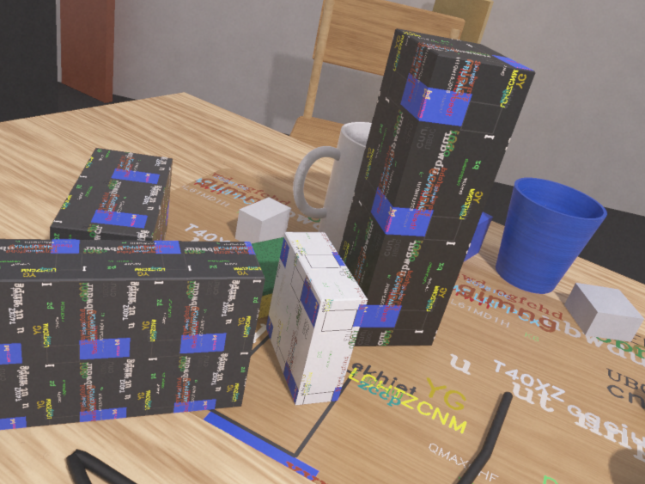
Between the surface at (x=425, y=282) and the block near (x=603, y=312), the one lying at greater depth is the block near (x=603, y=312).
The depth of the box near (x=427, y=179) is 36 centimeters.
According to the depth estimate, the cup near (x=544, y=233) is 52 centimeters from the camera.
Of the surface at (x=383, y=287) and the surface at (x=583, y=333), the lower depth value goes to the surface at (x=383, y=287).
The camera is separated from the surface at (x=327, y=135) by 174 centimeters.
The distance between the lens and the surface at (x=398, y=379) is 40 centimeters.
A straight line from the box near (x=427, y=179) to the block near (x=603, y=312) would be 24 centimeters long.
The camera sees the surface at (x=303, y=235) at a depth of 39 centimeters.
